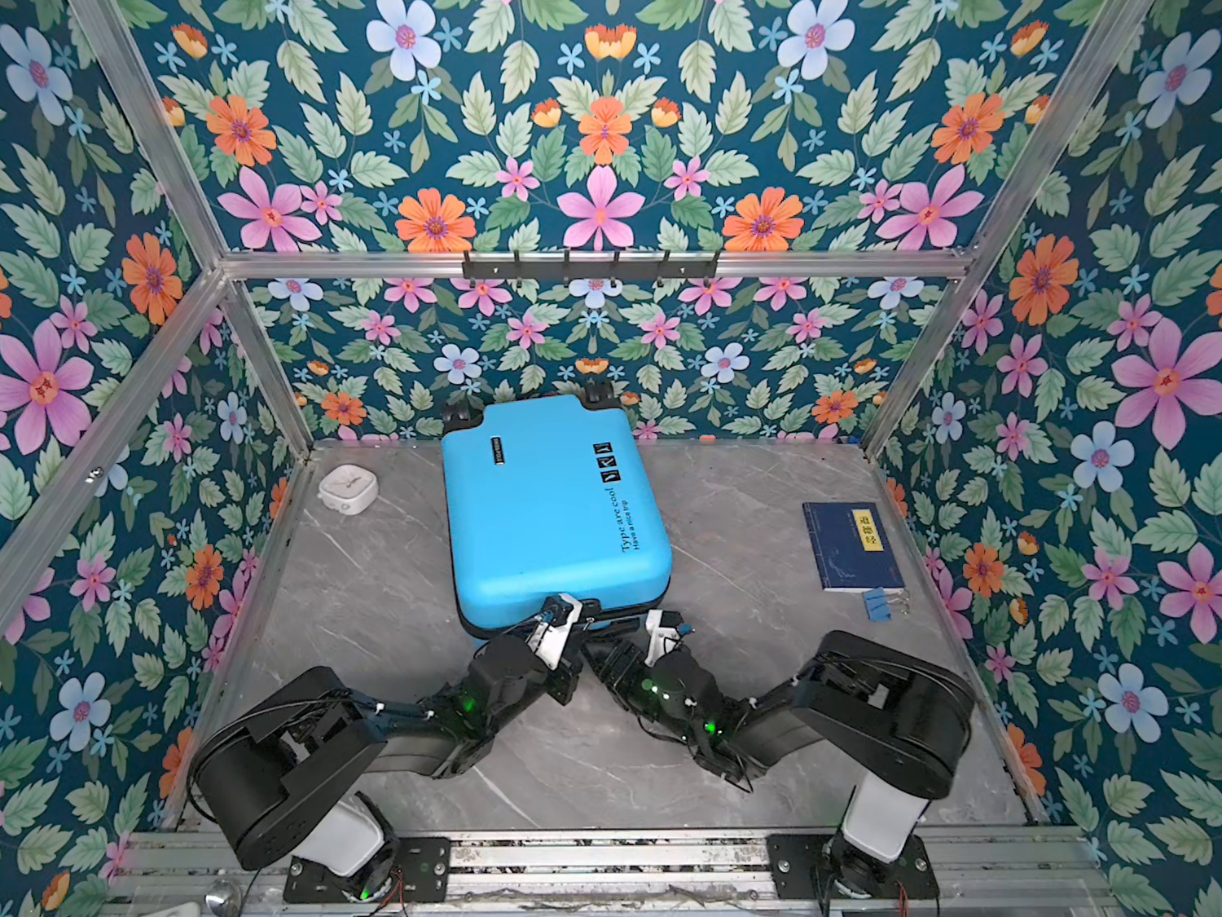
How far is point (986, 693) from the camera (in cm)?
95.0
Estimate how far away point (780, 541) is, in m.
1.076
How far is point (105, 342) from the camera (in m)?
0.741
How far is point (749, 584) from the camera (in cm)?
102.0
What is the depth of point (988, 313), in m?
0.943
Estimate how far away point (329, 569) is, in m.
1.039
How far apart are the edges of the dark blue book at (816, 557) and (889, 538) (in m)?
0.137
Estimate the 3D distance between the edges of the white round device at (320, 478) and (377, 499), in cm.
12.3
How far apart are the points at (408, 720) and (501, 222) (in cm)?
71.7
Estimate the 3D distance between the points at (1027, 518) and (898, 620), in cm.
23.9
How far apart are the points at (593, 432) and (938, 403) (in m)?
0.638
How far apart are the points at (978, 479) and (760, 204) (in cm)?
56.2
